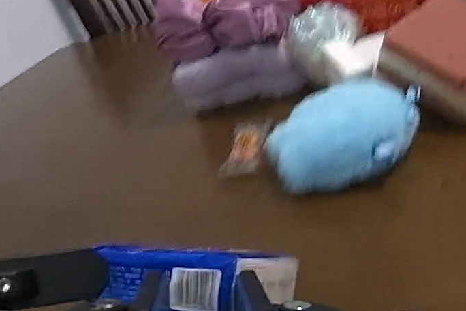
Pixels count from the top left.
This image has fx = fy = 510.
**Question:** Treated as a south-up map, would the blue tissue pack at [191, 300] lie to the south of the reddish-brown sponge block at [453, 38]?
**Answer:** No

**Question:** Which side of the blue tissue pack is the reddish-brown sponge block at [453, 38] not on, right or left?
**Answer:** Left

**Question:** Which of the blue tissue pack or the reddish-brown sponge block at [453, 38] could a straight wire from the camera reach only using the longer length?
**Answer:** The reddish-brown sponge block

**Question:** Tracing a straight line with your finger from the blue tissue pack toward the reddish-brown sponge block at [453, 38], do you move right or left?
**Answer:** Right

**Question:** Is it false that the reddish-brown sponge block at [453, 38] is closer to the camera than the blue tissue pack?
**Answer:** Yes

